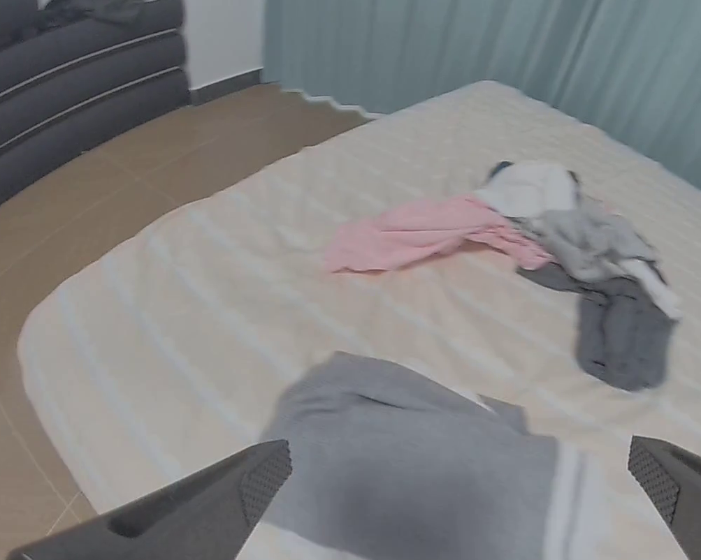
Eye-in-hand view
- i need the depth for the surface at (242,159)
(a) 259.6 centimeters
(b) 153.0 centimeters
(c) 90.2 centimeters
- (b)
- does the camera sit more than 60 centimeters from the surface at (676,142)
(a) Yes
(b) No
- (a)
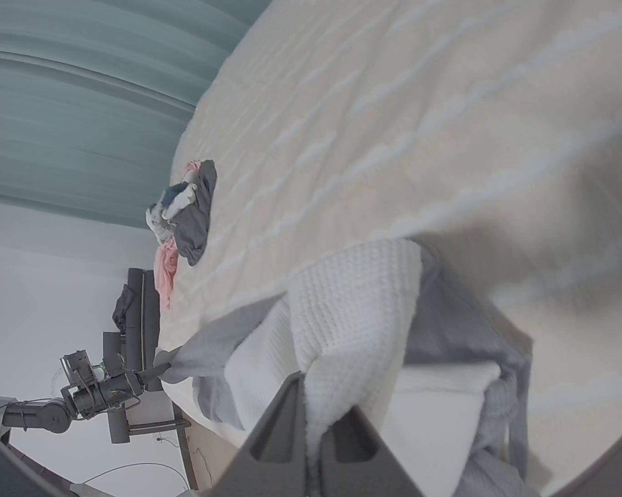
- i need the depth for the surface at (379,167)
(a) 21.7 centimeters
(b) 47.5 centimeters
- (a)
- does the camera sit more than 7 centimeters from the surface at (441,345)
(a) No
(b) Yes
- (b)
